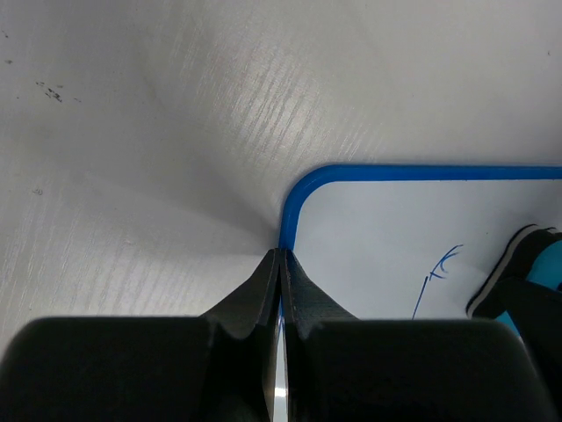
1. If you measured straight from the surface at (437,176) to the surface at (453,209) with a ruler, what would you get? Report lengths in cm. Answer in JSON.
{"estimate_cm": 2.5}
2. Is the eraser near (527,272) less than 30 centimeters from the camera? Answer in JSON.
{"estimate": true}
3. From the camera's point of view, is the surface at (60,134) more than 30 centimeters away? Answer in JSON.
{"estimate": false}
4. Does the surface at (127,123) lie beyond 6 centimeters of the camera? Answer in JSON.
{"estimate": true}
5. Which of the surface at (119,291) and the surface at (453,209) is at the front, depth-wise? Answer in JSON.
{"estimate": "surface at (119,291)"}
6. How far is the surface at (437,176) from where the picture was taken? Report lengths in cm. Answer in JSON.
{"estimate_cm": 15.9}
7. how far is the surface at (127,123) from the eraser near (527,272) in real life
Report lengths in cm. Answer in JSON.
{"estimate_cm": 21.1}
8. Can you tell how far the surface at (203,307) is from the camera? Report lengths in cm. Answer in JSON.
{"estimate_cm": 15.7}
